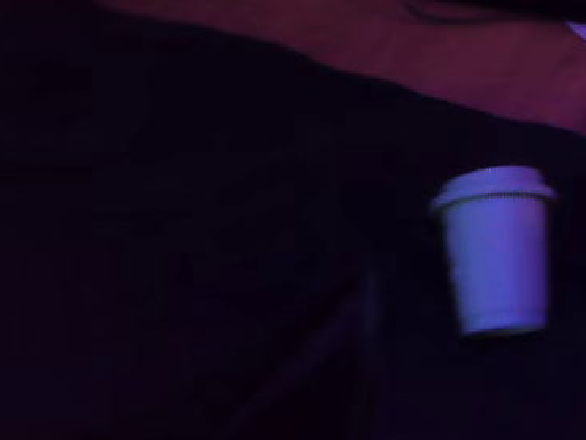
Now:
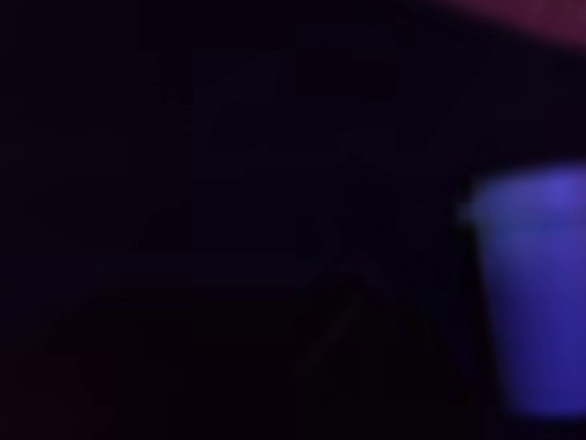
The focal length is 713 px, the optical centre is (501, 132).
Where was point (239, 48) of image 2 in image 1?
[295, 132]
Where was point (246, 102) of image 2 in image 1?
[299, 163]
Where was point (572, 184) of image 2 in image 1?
[501, 173]
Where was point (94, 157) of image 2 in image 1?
[198, 198]
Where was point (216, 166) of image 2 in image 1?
[278, 202]
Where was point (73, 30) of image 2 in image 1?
[185, 125]
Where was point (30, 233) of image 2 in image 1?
[157, 242]
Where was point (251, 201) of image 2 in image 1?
[301, 222]
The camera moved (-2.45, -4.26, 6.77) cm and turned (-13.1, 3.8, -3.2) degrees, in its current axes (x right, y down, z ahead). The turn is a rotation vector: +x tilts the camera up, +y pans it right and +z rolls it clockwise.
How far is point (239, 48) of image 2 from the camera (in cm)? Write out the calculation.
Same point in image 1: (295, 132)
Lens distortion: small
Without the rotation = (295, 132) rotated by (13.1, -3.8, 3.2) degrees = (241, -49)
Parallax in y = -49 − 48 = -97 px
Pixels from centre = -49 − 132 = -181 px
Depth = (focal length × move down − pixels from centre × move ahead) / parallax = (713 × (-4.26) − (-181) × 6.77) / (-97) = (-3037.38 − (-1225.37)) / (-97) = -1812.01 / (-97) = 18.7 cm
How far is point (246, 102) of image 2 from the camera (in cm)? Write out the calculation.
Same point in image 1: (299, 163)
Lens distortion: small
Without the rotation = (299, 163) rotated by (13.1, -3.8, 3.2) degrees = (246, -16)
Parallax in y = -16 − 102 = -118 px
Pixels from centre = -16 − 132 = -148 px
Depth = (focal length × move down − pixels from centre × move ahead) / parallax = (713 × (-4.26) − (-148) × 6.77) / (-118) = (-3037.38 − (-1001.96)) / (-118) = -2035.42 / (-118) = 17.2 cm
